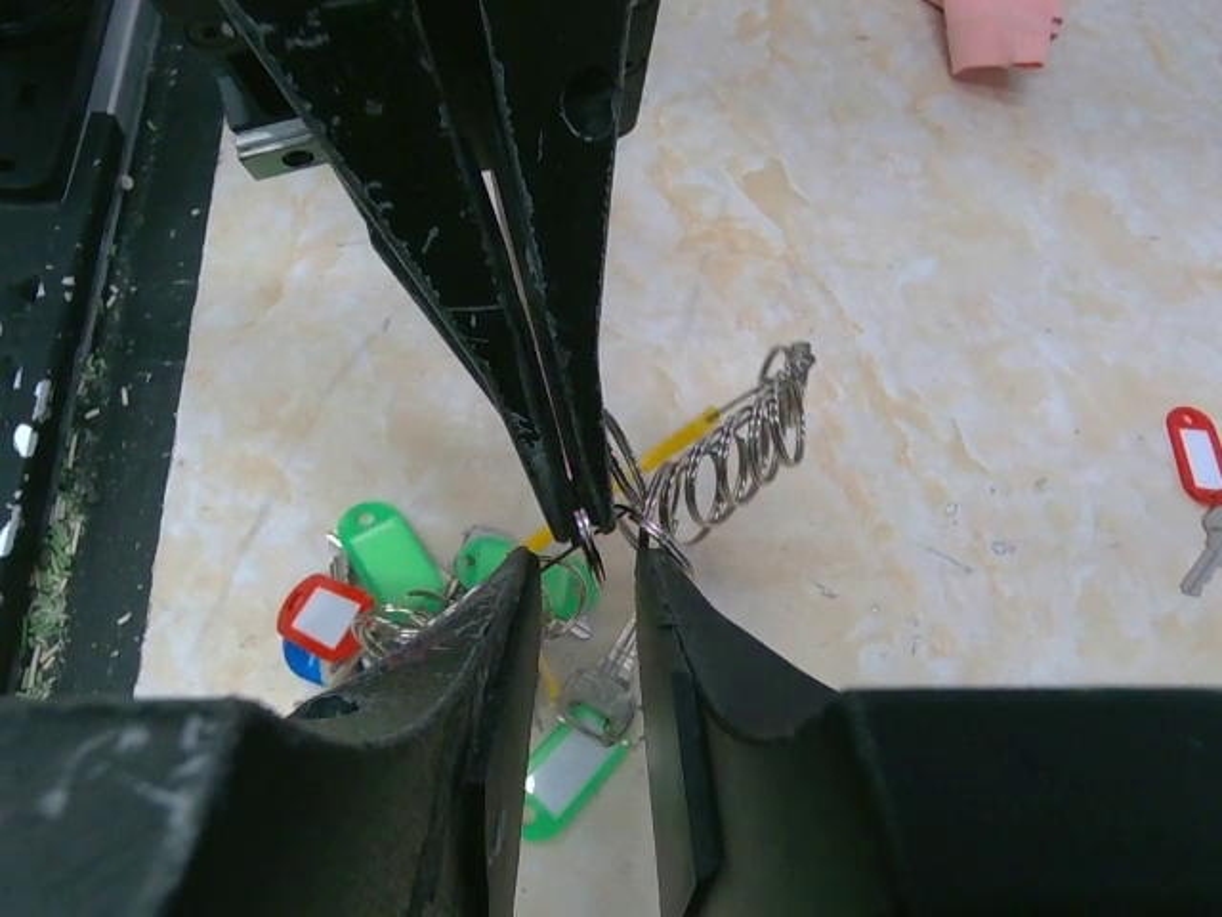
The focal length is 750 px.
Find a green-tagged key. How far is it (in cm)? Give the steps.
Position in the image: (388, 554)
Edge pixels: (361, 580), (421, 542)
Size in the image = √((421 − 361)² + (580 − 542)²) = 71 px
True size ≈ 2.2 cm
Depth = focal length × true size / size in the image = 750 × 2.2 / 71 = 23.2 cm
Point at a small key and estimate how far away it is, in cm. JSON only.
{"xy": [1211, 558], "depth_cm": 31.2}
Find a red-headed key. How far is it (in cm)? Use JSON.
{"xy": [1194, 438], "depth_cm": 33.4}
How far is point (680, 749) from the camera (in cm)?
7.8
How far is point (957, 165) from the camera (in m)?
0.381
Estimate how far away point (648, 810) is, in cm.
23.7
